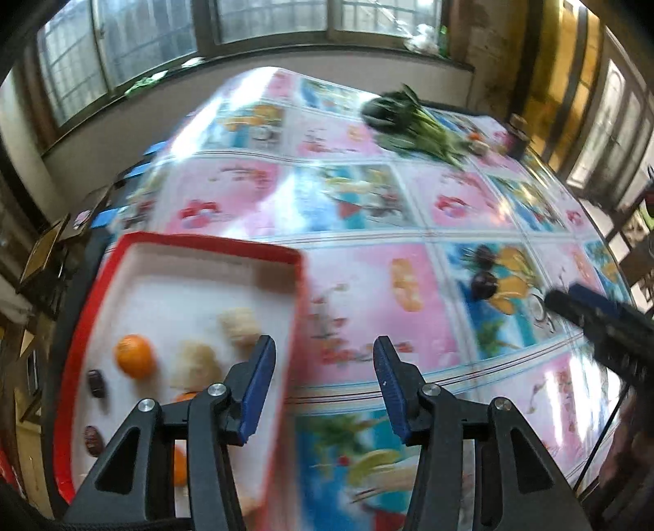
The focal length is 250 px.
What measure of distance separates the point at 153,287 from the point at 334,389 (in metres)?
0.19

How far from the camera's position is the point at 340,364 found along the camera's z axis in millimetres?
175

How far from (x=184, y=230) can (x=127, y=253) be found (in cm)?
7.2

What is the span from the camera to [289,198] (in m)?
0.28

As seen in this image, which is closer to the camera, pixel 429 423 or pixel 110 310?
pixel 429 423

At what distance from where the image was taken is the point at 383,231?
246 millimetres

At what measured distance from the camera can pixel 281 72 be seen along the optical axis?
1.282ft

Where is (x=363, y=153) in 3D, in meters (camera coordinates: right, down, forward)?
(0.058, -0.178, 0.333)

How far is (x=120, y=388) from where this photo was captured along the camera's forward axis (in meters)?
0.15

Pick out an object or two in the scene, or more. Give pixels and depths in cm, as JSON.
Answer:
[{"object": "red-rimmed white tray", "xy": [123, 253], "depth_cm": 20.2}]

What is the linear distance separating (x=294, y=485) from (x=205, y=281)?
18.2 cm

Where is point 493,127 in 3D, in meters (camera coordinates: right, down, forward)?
(0.436, -0.382, 0.454)

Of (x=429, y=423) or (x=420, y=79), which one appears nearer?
(x=429, y=423)

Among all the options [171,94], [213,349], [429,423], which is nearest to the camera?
[429,423]

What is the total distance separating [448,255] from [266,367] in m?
0.20

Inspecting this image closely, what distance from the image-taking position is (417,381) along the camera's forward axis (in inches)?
3.23

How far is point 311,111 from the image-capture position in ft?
1.22

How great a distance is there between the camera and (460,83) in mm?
925
